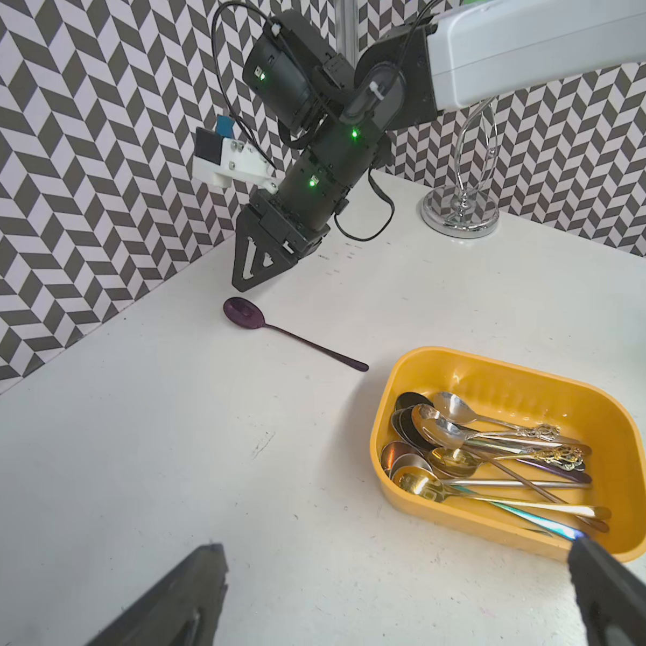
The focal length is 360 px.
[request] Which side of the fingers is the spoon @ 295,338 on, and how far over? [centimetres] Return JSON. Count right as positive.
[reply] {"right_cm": -9.8}
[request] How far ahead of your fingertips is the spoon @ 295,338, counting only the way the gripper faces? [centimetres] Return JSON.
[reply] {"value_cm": 36.4}
